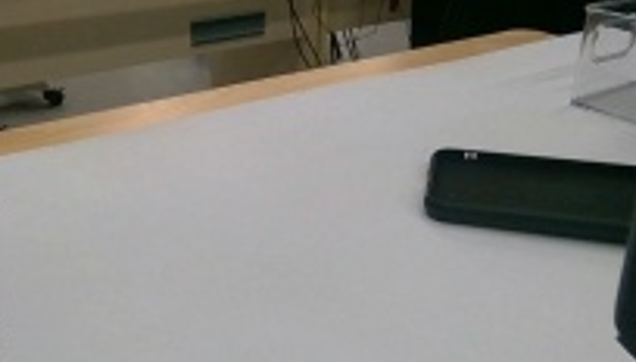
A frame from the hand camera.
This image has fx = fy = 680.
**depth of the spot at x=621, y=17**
49.3 cm

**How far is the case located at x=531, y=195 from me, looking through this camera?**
38.7 cm

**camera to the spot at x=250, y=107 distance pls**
50.9 cm

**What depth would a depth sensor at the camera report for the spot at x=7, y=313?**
27.6 cm

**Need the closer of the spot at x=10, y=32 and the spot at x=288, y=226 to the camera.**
the spot at x=288, y=226

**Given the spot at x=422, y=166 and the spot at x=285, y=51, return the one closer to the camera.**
the spot at x=422, y=166

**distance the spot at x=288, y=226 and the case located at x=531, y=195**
13.6 cm

